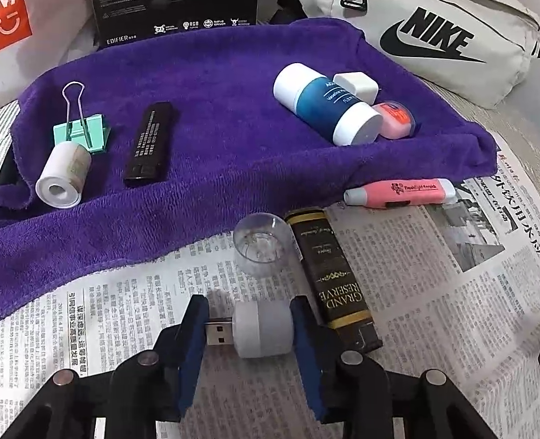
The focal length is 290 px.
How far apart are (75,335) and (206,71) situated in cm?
23.9

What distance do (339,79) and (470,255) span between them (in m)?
0.16

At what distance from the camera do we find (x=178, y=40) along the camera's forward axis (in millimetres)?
229

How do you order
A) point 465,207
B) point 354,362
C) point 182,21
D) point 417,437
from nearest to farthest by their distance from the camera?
point 417,437
point 354,362
point 465,207
point 182,21

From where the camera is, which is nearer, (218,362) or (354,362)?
(354,362)

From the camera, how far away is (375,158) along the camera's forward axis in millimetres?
144

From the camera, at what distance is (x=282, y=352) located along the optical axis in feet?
0.34

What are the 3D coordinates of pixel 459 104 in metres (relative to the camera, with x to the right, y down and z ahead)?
(0.246, -0.148, 0.288)

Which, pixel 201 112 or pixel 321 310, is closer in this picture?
pixel 321 310

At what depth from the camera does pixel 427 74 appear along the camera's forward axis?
29.6cm

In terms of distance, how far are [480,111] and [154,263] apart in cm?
42.0

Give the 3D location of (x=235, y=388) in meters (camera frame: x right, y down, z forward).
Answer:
(-0.013, 0.070, 0.104)

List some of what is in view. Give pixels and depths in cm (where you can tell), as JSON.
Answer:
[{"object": "clear cup", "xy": [262, 243]}, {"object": "newspaper", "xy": [112, 327], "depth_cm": 11.2}, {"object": "purple towel", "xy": [205, 130], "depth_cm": 18.6}, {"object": "dark tube", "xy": [330, 275], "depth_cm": 12.8}, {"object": "pink highlighter", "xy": [400, 192], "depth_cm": 16.2}, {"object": "USB plug-in light", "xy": [253, 329], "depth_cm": 10.0}]

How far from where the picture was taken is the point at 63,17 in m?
0.20

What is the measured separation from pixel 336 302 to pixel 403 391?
57 mm

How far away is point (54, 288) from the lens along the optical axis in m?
0.12

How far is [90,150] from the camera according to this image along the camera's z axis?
0.533 ft

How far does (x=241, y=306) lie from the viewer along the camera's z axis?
10.8cm
